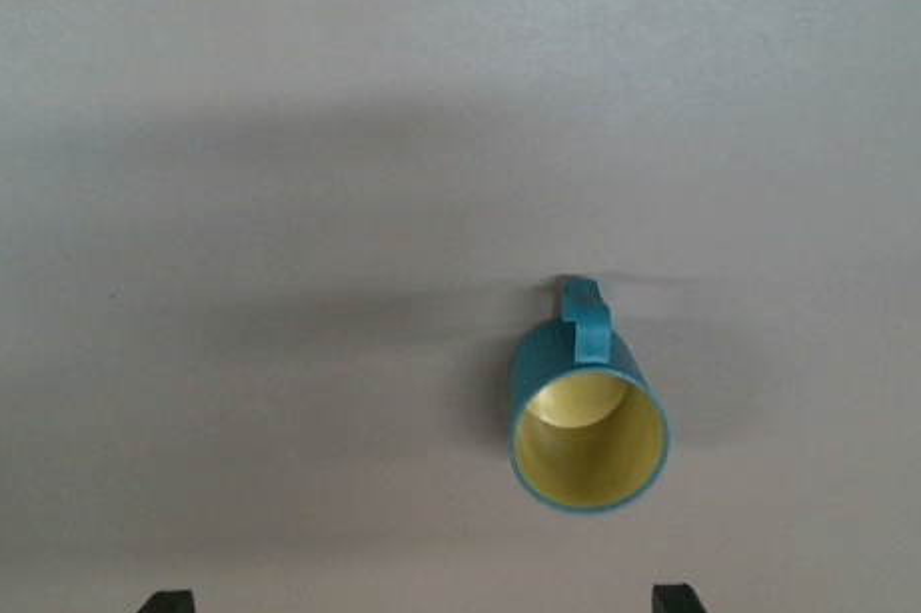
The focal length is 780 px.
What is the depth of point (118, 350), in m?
0.49
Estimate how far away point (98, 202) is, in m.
0.46
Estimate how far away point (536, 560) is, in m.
0.53
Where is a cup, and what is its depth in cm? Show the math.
Pixel: (588, 422)
Endpoints: (532, 332), (622, 503)
Size in pixels = √((622 - 532)² + (503 - 332)²) = 193 px
Real size ≈ 11.2 cm
Distance from the camera = focal length × real size / size in pixels = 780 × 11.2 / 193 = 45.3 cm
